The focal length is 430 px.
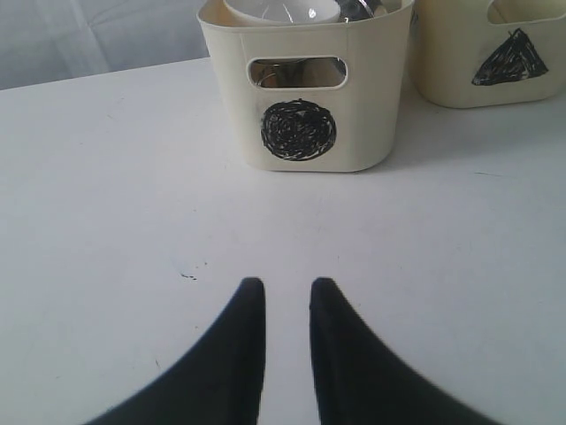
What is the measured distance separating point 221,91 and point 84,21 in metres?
0.45

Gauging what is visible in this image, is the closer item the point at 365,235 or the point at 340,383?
the point at 340,383

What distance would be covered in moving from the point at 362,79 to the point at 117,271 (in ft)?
0.84

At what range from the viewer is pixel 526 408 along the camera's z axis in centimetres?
24.6

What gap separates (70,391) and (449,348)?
0.24 metres

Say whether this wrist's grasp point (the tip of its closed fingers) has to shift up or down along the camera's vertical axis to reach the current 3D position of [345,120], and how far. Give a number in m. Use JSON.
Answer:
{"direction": "up", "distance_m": 0.095}

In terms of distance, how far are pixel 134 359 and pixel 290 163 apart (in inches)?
8.81

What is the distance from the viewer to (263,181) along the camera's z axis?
444 mm

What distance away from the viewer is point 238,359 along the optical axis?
3.03 inches

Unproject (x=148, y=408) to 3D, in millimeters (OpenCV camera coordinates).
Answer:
(-19, 30, 62)

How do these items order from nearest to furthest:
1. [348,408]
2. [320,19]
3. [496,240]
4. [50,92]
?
[348,408], [496,240], [320,19], [50,92]

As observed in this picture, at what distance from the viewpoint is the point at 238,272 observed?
1.150 feet

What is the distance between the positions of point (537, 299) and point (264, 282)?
19.2 centimetres

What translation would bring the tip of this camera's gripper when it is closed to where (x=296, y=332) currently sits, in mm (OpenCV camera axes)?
(9, 64, 181)

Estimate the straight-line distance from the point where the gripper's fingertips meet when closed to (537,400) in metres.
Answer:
0.21

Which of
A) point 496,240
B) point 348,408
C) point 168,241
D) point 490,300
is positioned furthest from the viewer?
point 168,241

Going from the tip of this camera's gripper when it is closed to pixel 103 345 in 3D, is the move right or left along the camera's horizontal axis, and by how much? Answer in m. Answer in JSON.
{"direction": "left", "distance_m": 0.127}

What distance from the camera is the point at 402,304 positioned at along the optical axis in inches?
12.20

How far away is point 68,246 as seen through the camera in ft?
1.30

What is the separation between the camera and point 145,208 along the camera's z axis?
0.43 meters

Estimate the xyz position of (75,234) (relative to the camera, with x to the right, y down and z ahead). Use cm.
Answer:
(-19.2, 3.9, 41.0)

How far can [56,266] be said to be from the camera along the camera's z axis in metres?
0.38

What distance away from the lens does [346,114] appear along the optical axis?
378mm

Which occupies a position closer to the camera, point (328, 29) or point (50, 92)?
point (328, 29)

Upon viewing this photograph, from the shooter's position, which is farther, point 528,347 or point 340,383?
point 528,347

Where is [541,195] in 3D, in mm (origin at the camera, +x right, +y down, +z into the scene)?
(227, 2, 384)
